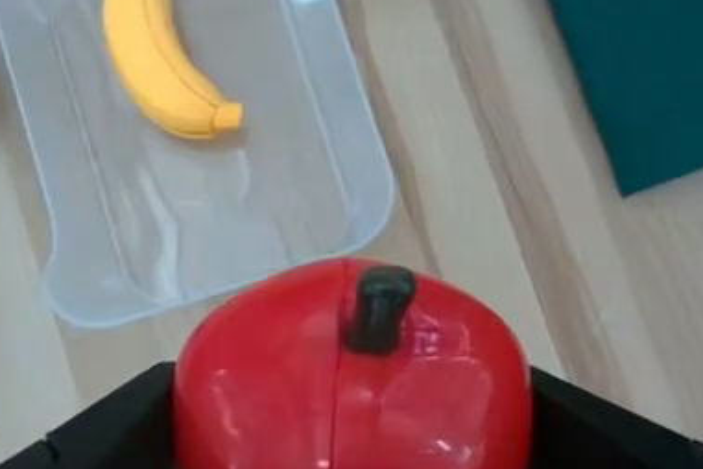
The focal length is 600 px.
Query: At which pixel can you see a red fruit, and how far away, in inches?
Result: (351, 434), 3 in
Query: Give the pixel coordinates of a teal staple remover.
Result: I don't see any teal staple remover in this image.
